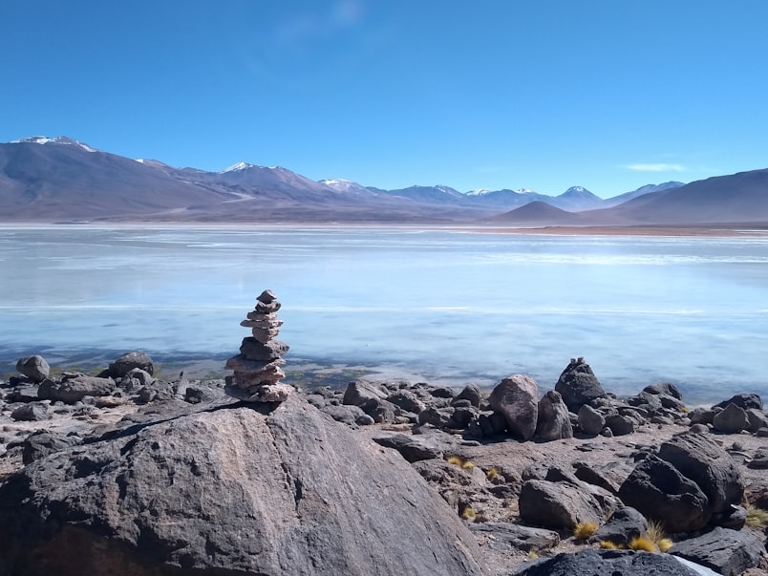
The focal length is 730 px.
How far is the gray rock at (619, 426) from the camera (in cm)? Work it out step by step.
Endpoints: (604, 426), (637, 426)
True size ≈ 33.1 cm
Size in pixels = 637 − 604 = 33 px
Depth = focal length × true size / size in pixels = 730 × 33.1 / 33 = 732.2 cm
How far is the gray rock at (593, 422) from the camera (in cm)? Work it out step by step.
Endpoints: (590, 405), (590, 436)
True size ≈ 31.8 cm
Size in pixels = 436 − 405 = 31 px
Depth = focal length × true size / size in pixels = 730 × 31.8 / 31 = 748.8 cm
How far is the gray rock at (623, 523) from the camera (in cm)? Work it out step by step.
Endpoints: (599, 527), (647, 527)
True size ≈ 30.3 cm
Size in pixels = 647 − 599 = 48 px
Depth = focal length × true size / size in pixels = 730 × 30.3 / 48 = 460.8 cm
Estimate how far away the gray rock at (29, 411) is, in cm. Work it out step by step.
Endpoints: (10, 415), (48, 413)
True size ≈ 39.2 cm
Size in pixels = √((48 − 10)² + (415 − 413)²) = 38 px
Depth = focal length × true size / size in pixels = 730 × 39.2 / 38 = 753.1 cm
